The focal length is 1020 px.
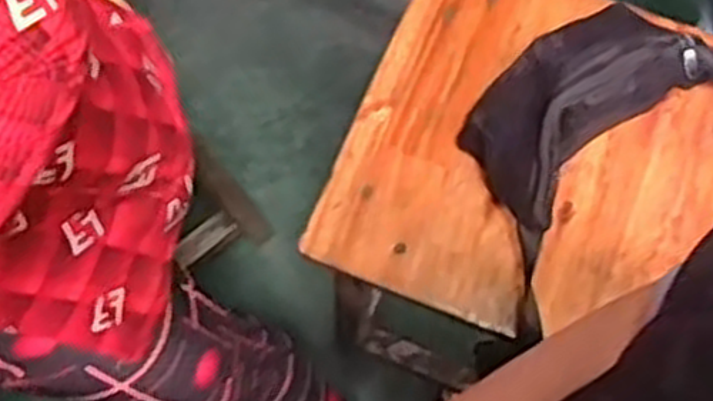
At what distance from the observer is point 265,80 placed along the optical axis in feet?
4.991

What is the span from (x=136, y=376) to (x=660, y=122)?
46.5 cm

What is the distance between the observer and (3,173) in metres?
0.489

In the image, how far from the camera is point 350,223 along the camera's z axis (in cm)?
80.0

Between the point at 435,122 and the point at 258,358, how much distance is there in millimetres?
345

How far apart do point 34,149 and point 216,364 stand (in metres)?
0.470

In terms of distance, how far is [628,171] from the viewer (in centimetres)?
79.5

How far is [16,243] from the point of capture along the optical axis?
0.701 m

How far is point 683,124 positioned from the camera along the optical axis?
2.655ft

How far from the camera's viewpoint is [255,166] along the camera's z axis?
4.845 ft

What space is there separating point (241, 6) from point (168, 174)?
2.655ft

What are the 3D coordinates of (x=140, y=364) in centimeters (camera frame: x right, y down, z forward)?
(-16.7, 12.7, 83.3)

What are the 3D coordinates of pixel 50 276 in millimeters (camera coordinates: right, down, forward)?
(-207, 50, 726)

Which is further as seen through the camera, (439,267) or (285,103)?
(285,103)

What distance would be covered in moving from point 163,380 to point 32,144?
430mm

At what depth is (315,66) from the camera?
1.542m

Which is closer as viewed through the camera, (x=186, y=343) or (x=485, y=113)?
(x=485, y=113)

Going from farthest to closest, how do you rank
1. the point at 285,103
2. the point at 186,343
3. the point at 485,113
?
the point at 285,103 > the point at 186,343 > the point at 485,113

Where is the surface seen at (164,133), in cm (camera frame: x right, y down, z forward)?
(-14.1, -5.1, 77.4)

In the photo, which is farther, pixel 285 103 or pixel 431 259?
pixel 285 103

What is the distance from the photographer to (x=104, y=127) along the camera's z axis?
0.705 meters

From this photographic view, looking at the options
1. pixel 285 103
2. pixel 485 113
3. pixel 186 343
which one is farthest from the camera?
pixel 285 103

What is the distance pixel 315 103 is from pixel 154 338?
749mm
